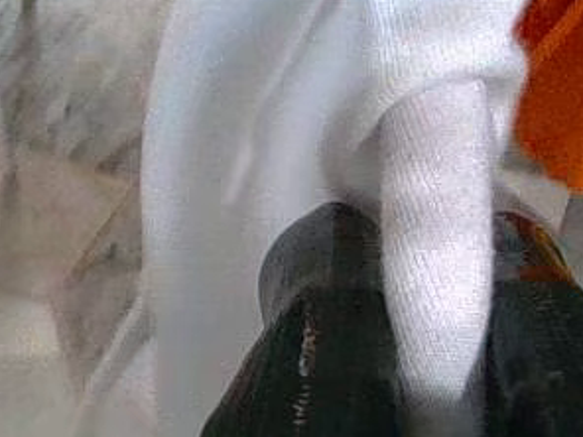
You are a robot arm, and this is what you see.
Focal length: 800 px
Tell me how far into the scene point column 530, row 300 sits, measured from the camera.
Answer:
approximately 6.6 centimetres
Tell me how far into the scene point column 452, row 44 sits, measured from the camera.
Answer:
approximately 7.1 centimetres
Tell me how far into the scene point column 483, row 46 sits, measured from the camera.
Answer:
approximately 7.1 centimetres
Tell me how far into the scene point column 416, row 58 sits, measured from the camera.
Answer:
approximately 7.0 centimetres
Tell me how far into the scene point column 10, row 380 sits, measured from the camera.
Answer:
approximately 87.2 centimetres
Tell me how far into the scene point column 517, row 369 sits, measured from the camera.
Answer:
approximately 6.2 centimetres
